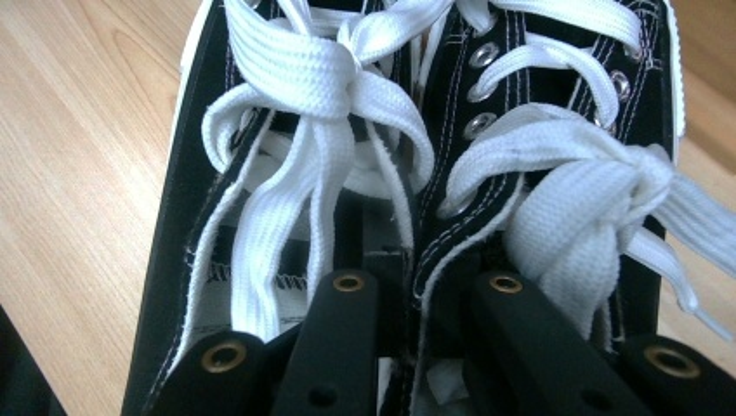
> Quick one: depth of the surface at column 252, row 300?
Its depth is about 3.6 in.
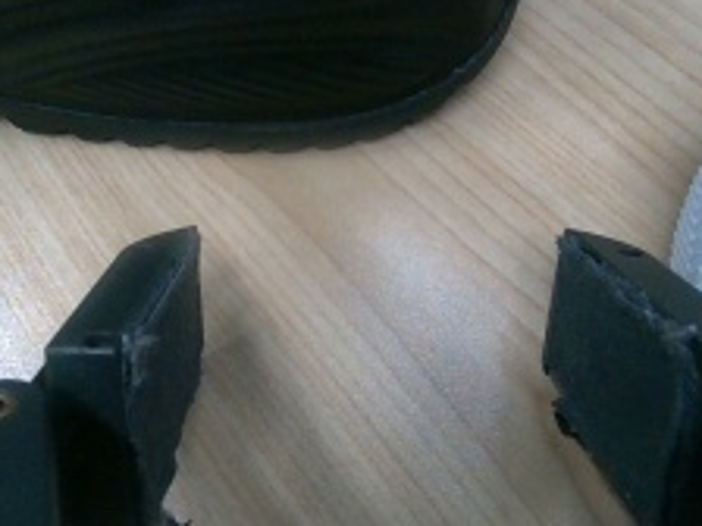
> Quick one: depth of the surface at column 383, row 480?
Its depth is about 4.0 in.
